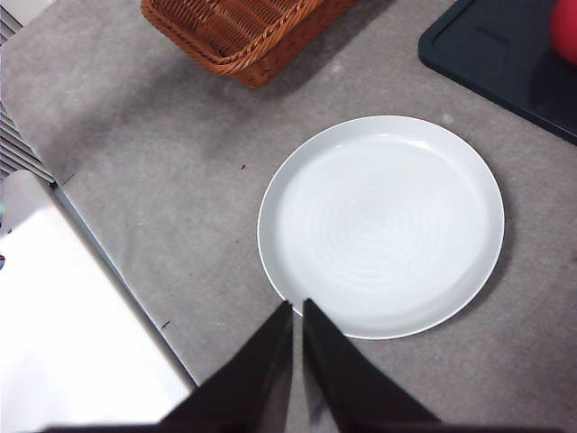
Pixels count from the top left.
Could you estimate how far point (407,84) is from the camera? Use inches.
14.9 inches.
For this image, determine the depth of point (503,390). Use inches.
10.2 inches.
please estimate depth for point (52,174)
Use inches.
18.3 inches.
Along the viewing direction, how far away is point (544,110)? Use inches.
12.7 inches.
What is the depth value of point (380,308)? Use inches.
11.7 inches.
